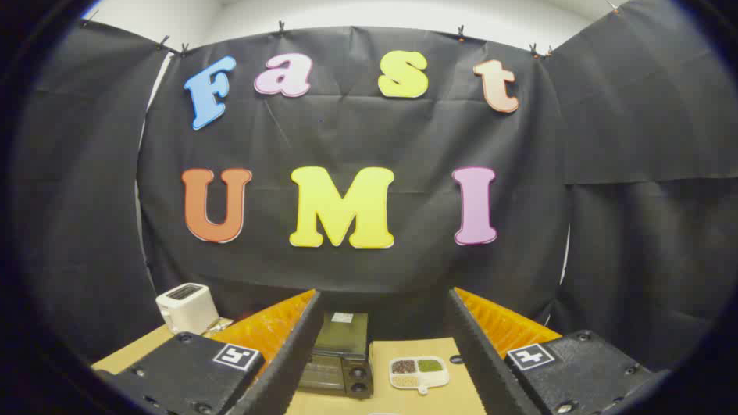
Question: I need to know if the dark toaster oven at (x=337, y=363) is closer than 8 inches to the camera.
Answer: Nope

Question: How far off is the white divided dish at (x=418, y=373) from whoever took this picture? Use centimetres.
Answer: 52.6 centimetres

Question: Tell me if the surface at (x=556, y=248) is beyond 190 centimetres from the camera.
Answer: Nope

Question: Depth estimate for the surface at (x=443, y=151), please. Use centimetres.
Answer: 81.9 centimetres

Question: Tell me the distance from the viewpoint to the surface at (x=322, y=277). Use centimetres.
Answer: 81.0 centimetres

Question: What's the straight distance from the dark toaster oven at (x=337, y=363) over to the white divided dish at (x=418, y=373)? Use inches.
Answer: 11.3 inches

